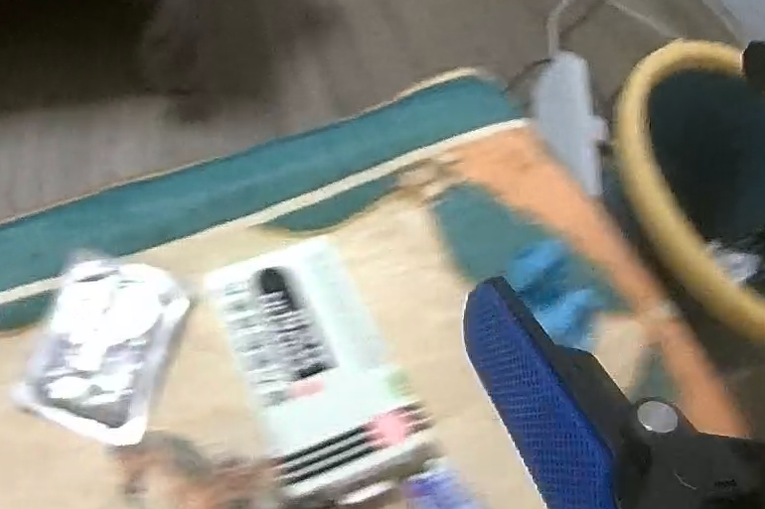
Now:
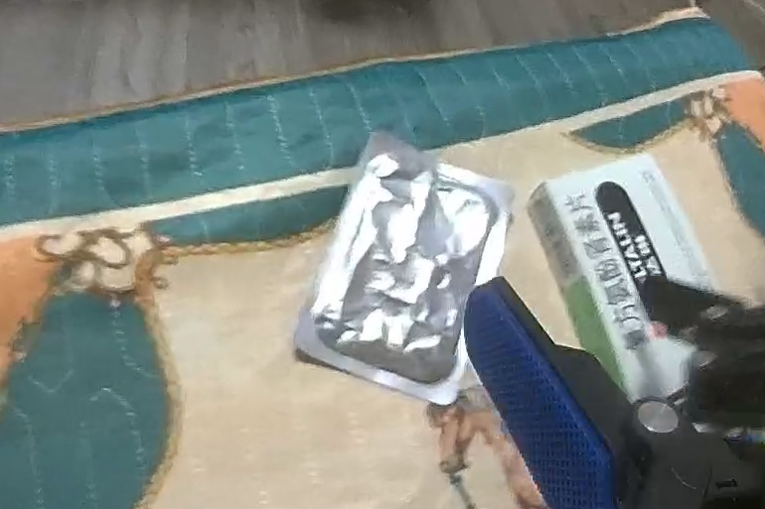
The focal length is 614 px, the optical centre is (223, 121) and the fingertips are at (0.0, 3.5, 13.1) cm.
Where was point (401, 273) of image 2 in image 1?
[85, 351]
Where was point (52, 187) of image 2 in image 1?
out of view
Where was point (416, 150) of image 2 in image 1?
[113, 257]
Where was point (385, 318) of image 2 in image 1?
[78, 382]
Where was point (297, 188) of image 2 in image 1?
[26, 293]
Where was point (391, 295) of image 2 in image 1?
[78, 367]
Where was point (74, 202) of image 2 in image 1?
out of view
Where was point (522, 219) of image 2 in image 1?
[201, 302]
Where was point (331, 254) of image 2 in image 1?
[40, 339]
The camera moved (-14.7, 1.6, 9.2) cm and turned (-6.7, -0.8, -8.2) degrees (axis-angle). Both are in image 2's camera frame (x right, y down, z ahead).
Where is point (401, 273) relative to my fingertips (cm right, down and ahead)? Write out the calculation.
Same point in image 1: (85, 351)
Lens distortion: too large to triangulate
Depth ≈ 21.6 cm
Right of the camera ≈ 6.6 cm
Down from the camera ≈ 5.6 cm
From the fingertips = (right, down, depth) − fingertips = (6.6, 5.6, 21.6) − (0.0, 3.5, 13.1) = (6.6, 2.1, 8.5) cm
Between the fingers? no
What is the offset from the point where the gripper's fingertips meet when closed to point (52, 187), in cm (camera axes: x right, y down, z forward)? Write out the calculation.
Same point in image 1: out of view, so can't triangulate
Depth ≈ 24.1 cm
Right of the camera ≈ -7.0 cm
Down from the camera ≈ 2.7 cm
From the fingertips = (right, down, depth) − fingertips = (-7.0, 2.7, 24.1) − (0.0, 3.5, 13.1) = (-7.0, -0.8, 11.0) cm
Between the fingers? no
